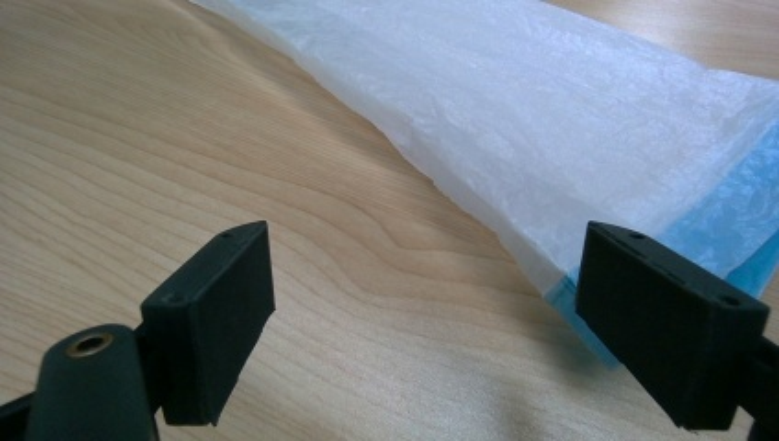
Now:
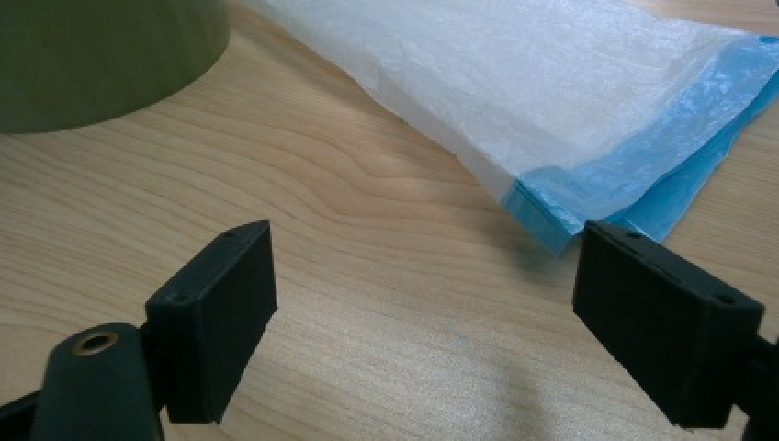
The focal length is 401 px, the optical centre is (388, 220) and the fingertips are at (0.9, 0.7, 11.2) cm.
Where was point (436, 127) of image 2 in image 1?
[474, 202]
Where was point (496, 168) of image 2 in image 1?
[543, 259]
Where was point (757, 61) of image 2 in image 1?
out of view
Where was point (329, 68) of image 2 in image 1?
[357, 119]
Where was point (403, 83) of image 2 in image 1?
[438, 150]
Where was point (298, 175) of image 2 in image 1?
[323, 243]
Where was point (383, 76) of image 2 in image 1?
[416, 138]
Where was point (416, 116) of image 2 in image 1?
[451, 186]
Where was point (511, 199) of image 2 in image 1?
[558, 296]
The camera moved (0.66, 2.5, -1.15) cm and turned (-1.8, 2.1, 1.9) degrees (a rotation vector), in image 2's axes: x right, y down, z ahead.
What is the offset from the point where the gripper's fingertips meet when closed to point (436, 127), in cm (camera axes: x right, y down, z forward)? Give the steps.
Match in image 1: (474, 202)
Lens distortion: small
With the camera's turn undone = (474, 202) rotated by (1.8, -2.1, -1.9) degrees = (458, 187)
Shift in y = 187 - 127 = 60 px
Pixels from centre = 187 - 220 = -33 px
Depth = (focal length · move down - pixels from centre · move ahead) / shift = (401 · 2.5 - (-33) · (-1.15)) / 60 = (1002.5 - 37.95) / 60 = 964.55 / 60 = 16.1 cm
Right of the camera = (x - centre x) · depth / focal length = (436 - 388) · 16.1 / 401 = 1.9 cm
Down from the camera = (y - centre y) · depth / focal length = (127 - 220) · 16.1 / 401 = -3.7 cm
Offset = (right, down, depth) - fingertips = (1.9, -3.7, 16.1) - (0.9, 0.7, 11.2) = (1.0, -4.4, 4.9) cm
Is that point where the fingertips would close? no
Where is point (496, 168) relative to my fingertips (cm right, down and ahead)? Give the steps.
Match in image 1: (543, 259)
Lens distortion: small
With the camera's turn undone = (543, 259) rotated by (1.8, -2.1, -1.9) degrees = (527, 241)
Shift in y = 241 - 168 = 73 px
Pixels from centre = 241 - 220 = 21 px
Depth = (focal length · move down - pixels from centre · move ahead) / shift = (401 · 2.5 - 21 · (-1.15)) / 73 = (1002.5 - (-24.15)) / 73 = 1026.65 / 73 = 14.1 cm
Right of the camera = (x - centre x) · depth / focal length = (496 - 388) · 14.1 / 401 = 3.8 cm
Down from the camera = (y - centre y) · depth / focal length = (168 - 220) · 14.1 / 401 = -1.8 cm
Offset = (right, down, depth) - fingertips = (3.8, -1.8, 14.1) - (0.9, 0.7, 11.2) = (2.9, -2.5, 2.9) cm
Is that point where the fingertips would close? no
